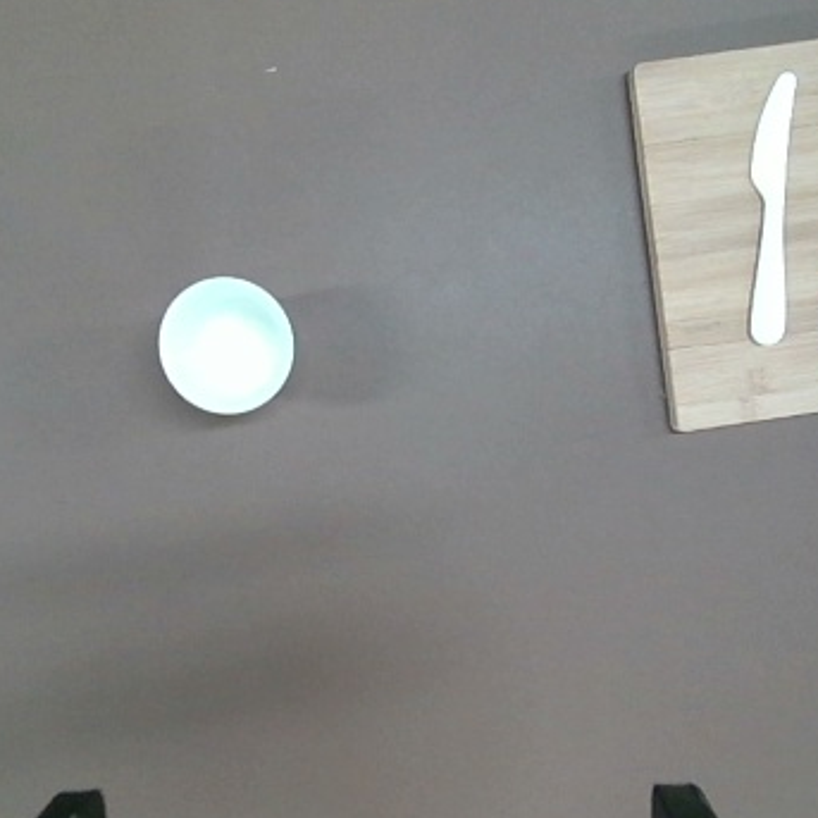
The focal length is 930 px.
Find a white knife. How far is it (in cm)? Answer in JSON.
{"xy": [771, 149], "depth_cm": 58.8}
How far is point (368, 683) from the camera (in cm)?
62.6
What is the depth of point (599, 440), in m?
0.616
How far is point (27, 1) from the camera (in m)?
0.573
